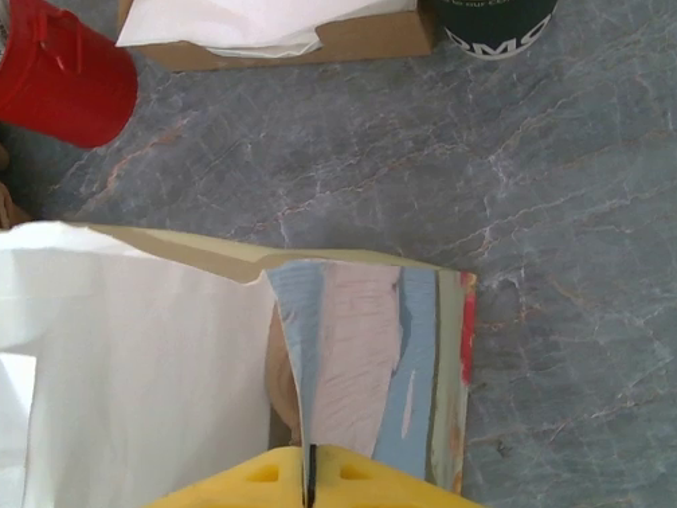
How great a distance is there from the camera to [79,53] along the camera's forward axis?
356 millimetres

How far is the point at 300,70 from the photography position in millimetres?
374

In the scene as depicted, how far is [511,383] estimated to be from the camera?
0.318 meters

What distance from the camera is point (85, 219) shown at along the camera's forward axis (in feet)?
1.410

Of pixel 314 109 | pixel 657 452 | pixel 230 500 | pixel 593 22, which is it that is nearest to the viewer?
pixel 230 500

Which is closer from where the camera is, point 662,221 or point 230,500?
point 230,500

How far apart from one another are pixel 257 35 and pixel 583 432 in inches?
12.15

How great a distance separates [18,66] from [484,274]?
0.317 meters

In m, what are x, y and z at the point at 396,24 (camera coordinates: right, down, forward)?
(0.033, -0.131, 0.306)

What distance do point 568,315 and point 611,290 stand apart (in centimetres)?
2.6

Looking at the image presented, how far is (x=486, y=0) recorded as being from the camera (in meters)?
0.246

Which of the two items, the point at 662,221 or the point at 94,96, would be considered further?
the point at 94,96

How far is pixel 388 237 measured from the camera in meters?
0.347

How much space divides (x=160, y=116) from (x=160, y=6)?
3.34 inches

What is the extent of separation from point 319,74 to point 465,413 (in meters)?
0.244

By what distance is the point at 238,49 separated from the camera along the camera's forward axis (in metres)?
0.344

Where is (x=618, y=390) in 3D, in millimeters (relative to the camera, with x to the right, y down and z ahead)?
(157, 77, 300)

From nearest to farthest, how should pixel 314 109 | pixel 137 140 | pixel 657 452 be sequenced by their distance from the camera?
1. pixel 657 452
2. pixel 314 109
3. pixel 137 140

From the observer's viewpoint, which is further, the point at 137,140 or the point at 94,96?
the point at 137,140

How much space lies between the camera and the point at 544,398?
12.26 inches

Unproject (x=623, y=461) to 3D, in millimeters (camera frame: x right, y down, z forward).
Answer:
(160, 117, 297)

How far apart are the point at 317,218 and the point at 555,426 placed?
0.196m

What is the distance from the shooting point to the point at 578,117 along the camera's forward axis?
31.5cm
